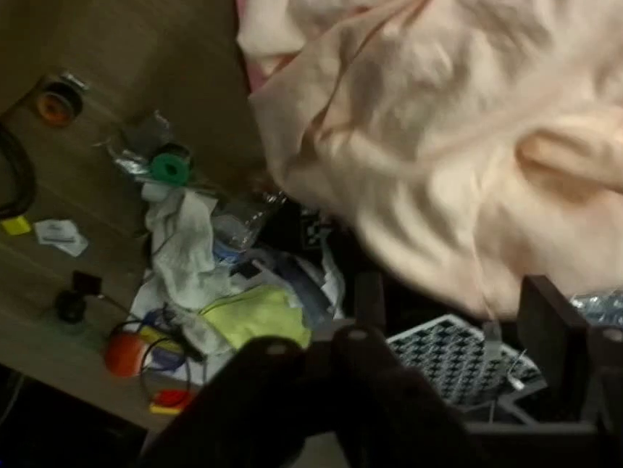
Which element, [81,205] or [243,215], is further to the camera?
[81,205]

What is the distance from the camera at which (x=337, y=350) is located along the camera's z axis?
0.394 feet

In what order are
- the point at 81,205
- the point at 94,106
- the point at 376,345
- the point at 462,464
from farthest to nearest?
the point at 81,205 → the point at 94,106 → the point at 376,345 → the point at 462,464

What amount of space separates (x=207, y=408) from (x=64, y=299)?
92.4 cm

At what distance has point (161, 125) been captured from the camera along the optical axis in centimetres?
72.0

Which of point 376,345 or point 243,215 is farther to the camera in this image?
point 243,215

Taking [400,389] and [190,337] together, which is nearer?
[400,389]

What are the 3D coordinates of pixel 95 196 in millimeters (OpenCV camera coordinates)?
(-317, -55, 818)

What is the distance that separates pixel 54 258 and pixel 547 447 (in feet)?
3.084

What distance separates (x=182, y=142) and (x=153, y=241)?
15.7 centimetres

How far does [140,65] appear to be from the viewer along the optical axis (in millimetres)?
676

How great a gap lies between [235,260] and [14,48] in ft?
1.250

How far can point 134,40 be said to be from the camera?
0.656m

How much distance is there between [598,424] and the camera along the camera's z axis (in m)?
0.096

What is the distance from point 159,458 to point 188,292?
760 millimetres

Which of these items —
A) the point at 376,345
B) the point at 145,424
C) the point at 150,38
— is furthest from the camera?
the point at 145,424

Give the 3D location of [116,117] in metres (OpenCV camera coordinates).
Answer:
(-0.256, -0.154, 0.727)

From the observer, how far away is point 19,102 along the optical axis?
727mm

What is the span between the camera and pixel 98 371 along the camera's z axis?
1.088m

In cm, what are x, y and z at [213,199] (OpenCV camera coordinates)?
(-13.2, -4.6, 73.7)

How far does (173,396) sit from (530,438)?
3.565 feet

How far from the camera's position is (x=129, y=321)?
967mm

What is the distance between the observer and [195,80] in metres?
0.679
